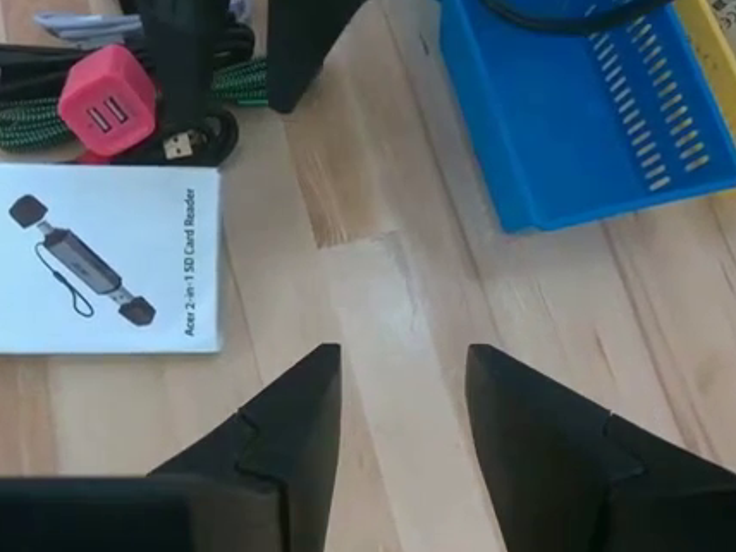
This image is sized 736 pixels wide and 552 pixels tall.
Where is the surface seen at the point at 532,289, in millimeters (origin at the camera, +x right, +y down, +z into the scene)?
(88, 7, 301)

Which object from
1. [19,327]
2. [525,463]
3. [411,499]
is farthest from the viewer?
[411,499]

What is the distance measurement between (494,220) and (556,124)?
0.236 ft

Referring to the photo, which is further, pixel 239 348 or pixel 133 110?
pixel 239 348

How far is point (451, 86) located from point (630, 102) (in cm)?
10.2

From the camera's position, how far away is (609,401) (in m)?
0.292

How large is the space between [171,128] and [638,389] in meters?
0.274

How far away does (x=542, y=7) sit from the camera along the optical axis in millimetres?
324

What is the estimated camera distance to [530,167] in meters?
0.316

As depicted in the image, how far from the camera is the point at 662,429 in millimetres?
292

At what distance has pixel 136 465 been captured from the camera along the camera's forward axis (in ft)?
0.836

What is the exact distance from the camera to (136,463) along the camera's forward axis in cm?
25.5

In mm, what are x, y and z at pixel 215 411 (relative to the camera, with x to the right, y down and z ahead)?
(-73, 65, 265)

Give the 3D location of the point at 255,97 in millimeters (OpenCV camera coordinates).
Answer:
(-61, -96, 298)

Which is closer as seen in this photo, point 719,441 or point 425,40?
point 719,441

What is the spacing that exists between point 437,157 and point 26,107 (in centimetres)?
21.5

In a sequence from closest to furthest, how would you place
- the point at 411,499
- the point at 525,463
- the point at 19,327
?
the point at 525,463, the point at 19,327, the point at 411,499

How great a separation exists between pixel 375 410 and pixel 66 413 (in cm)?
14.6

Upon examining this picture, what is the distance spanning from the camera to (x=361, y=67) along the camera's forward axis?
0.320m

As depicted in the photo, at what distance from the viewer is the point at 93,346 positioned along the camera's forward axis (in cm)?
24.8

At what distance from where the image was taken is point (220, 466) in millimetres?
60

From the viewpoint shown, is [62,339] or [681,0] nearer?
[62,339]

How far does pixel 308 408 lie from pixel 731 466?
0.302 m
